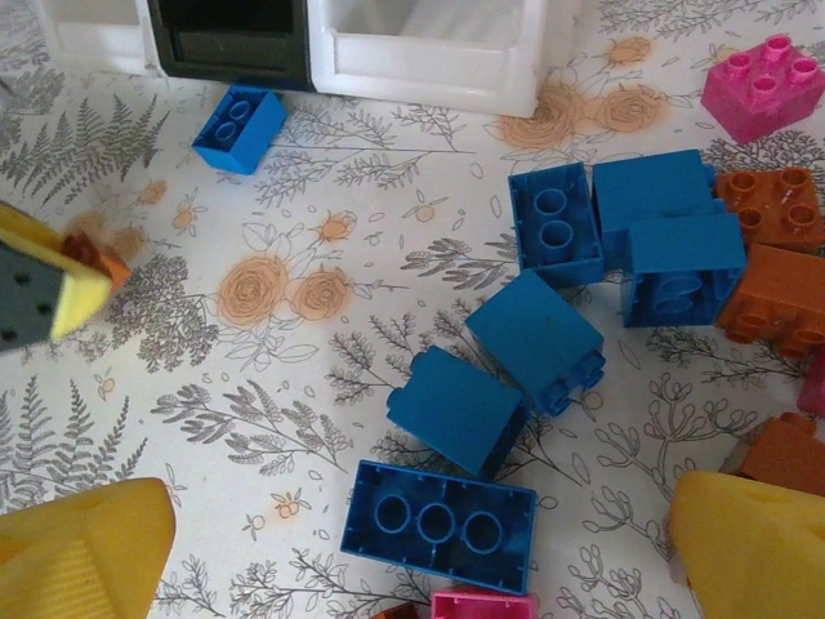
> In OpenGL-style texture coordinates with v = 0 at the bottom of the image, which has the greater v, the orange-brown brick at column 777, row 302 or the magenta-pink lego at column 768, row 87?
the magenta-pink lego
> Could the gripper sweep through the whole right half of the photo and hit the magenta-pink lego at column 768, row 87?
yes
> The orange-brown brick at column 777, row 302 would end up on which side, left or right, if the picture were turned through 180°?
left
